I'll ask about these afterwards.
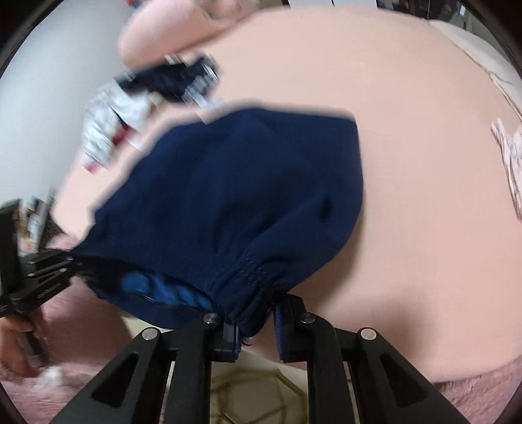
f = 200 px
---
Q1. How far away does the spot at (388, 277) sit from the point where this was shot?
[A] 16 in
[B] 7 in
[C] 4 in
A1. B

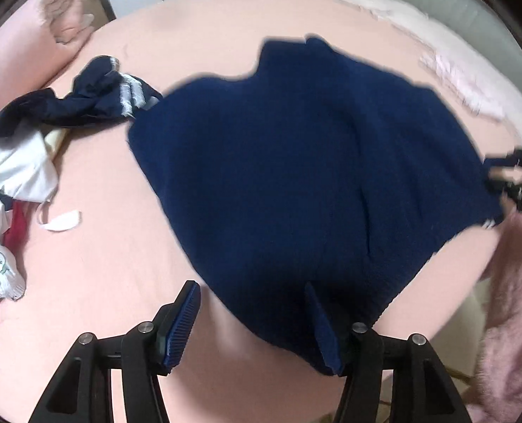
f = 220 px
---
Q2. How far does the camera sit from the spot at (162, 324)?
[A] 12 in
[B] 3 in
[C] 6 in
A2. B

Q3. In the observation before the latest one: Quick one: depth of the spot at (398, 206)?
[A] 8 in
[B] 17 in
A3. A

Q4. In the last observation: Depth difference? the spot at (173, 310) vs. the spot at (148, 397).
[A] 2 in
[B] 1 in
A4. A

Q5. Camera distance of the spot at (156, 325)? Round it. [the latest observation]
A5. 3 in

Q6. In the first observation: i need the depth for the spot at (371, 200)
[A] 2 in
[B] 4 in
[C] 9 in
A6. C

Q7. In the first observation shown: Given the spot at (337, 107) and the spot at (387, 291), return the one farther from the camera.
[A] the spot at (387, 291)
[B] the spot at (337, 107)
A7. B

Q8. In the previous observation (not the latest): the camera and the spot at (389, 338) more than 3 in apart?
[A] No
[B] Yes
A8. B

